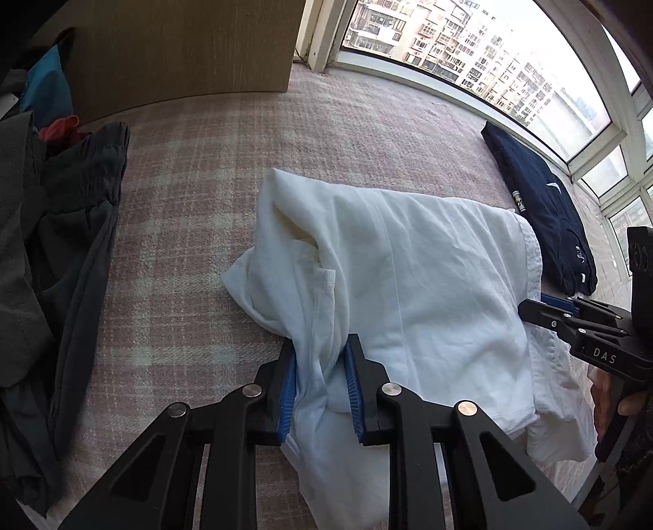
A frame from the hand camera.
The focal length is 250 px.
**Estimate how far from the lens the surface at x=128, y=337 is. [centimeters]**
10.2 cm

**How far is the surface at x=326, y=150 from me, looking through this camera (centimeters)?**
18.0 cm

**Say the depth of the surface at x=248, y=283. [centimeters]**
11.9 cm

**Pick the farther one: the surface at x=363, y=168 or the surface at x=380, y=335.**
the surface at x=363, y=168

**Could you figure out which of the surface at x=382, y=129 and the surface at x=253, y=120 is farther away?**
the surface at x=382, y=129

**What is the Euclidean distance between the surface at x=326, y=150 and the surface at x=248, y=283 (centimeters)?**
12.5 cm

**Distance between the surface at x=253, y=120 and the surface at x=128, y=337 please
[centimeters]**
18.6 cm

